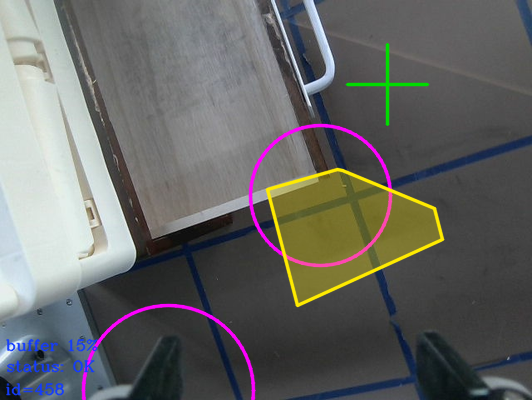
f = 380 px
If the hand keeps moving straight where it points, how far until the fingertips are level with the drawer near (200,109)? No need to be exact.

approximately 23 cm

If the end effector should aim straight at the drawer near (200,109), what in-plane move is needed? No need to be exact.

8 cm left; 13 cm up

